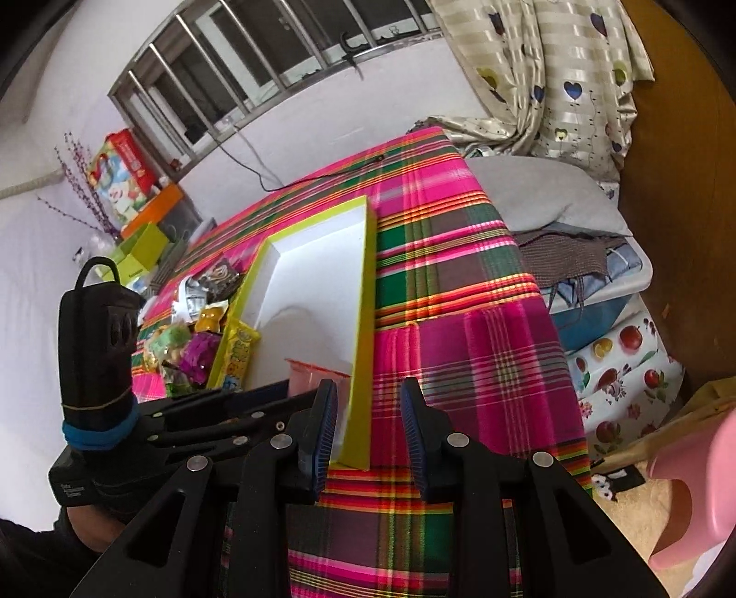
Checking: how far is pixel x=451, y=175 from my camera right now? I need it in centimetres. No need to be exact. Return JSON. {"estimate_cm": 33}
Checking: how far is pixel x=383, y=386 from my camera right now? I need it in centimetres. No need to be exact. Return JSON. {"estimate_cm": 19}
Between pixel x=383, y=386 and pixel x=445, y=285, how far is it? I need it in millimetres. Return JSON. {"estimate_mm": 95}
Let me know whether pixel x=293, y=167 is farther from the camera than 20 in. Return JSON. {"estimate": true}
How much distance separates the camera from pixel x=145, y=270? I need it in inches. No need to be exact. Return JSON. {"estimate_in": 25}
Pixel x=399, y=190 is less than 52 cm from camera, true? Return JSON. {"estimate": true}
